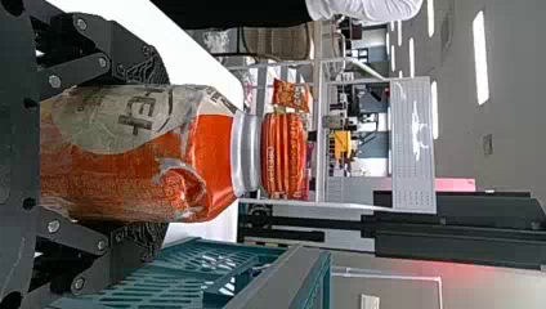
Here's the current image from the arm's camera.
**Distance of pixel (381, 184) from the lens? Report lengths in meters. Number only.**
2.05

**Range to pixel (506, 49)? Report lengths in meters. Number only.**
3.31

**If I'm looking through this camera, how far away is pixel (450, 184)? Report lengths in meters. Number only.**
1.87

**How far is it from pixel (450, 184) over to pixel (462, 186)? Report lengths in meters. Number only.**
0.08

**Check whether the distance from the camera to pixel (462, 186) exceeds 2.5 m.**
No

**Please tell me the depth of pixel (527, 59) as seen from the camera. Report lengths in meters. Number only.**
2.95

